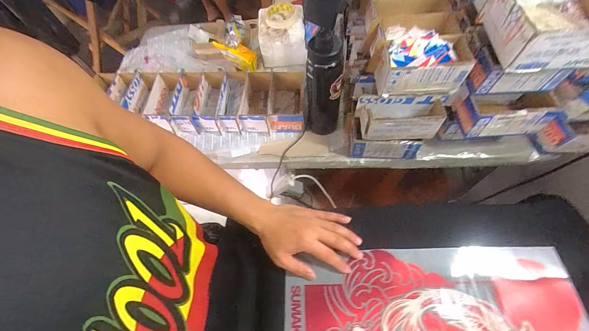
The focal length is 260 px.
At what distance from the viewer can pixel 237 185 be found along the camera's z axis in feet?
1.439

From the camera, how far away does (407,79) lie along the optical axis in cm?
50.8

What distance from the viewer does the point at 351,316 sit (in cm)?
39.5

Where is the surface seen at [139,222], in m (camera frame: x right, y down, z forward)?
(-0.127, 0.047, 0.216)

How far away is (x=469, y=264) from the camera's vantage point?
1.360 ft

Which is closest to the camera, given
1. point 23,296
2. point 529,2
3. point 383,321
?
point 23,296

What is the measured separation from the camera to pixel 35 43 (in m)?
0.213

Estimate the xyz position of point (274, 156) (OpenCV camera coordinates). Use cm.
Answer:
(-5.3, -2.3, 69.5)

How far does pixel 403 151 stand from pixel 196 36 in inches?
31.28

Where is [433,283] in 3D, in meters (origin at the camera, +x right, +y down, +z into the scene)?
(0.215, 0.182, 0.408)

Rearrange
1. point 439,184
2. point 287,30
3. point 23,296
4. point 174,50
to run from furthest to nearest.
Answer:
point 439,184, point 174,50, point 287,30, point 23,296

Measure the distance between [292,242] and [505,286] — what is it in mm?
322

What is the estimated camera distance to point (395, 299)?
40.1 centimetres

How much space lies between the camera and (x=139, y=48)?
39.16 inches

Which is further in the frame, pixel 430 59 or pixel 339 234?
pixel 430 59

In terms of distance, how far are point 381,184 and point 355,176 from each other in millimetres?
138

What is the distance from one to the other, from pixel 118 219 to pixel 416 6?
73.5 cm

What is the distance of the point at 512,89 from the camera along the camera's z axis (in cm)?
53.1

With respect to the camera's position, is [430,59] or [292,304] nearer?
[292,304]

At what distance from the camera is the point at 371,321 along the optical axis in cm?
38.9

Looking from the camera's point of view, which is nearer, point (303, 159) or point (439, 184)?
point (303, 159)

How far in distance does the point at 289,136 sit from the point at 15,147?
1.953 ft

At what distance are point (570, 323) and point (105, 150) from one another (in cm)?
59.7
